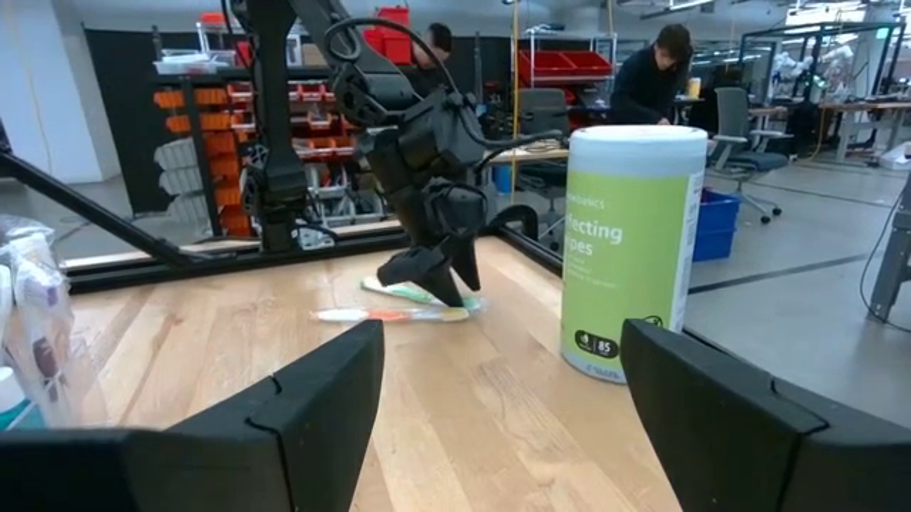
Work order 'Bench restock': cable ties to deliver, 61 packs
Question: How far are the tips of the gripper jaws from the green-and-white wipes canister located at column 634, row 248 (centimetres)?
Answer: 28.2 cm

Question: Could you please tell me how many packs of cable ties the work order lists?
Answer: 61 packs

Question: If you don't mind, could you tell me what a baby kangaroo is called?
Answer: A baby kangaroo is called a joey.

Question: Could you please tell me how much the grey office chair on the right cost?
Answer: Sorry, the photo can't tell me that.

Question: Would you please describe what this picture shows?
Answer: A black robot arm reaches down to wrapped toothbrushes on a wooden table beside a canister of wipes, with people and shelves of bins in the workshop behind.

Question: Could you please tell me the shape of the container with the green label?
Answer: It's a cylinder.

